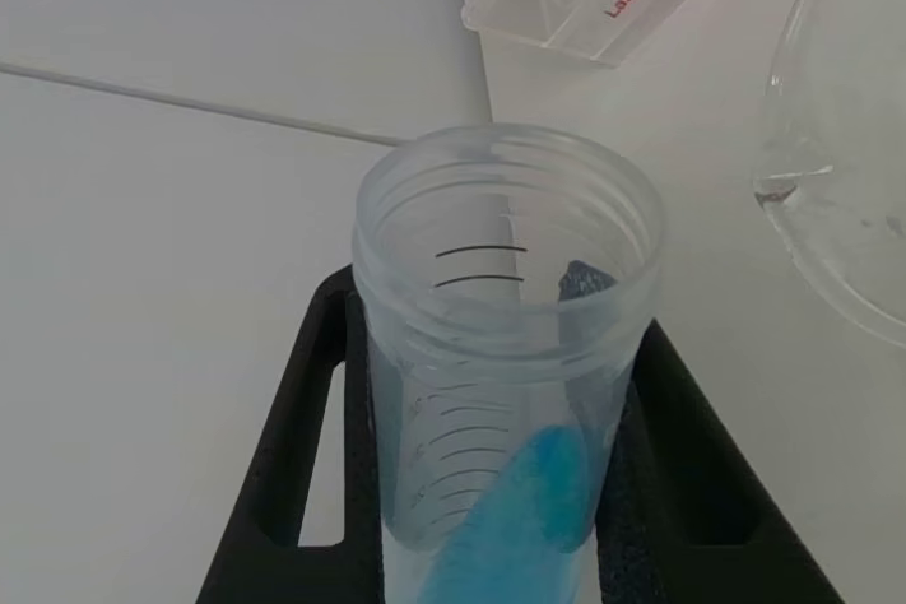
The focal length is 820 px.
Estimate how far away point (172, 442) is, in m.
0.313
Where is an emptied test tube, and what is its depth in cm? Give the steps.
Location: (503, 472)
Opposite edges: (373, 407), (621, 407)
Span in pixels = 621 - 373 = 248 px
Actual span ≈ 3.0 cm
Distance = focal length × actual span / span in pixels = 820 × 3.0 / 248 = 9.9 cm
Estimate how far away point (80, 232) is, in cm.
33.0
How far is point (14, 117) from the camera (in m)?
0.333
